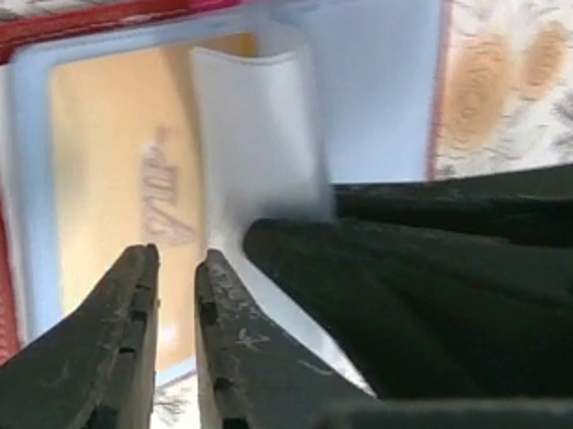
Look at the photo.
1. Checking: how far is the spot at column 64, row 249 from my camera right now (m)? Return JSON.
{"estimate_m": 0.173}
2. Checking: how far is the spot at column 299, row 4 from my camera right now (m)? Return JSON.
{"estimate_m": 0.201}
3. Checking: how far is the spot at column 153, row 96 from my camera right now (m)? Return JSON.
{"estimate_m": 0.176}
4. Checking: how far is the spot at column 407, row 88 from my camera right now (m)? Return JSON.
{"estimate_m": 0.243}
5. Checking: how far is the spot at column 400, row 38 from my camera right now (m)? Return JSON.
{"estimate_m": 0.233}
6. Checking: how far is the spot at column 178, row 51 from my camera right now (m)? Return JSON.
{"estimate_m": 0.177}
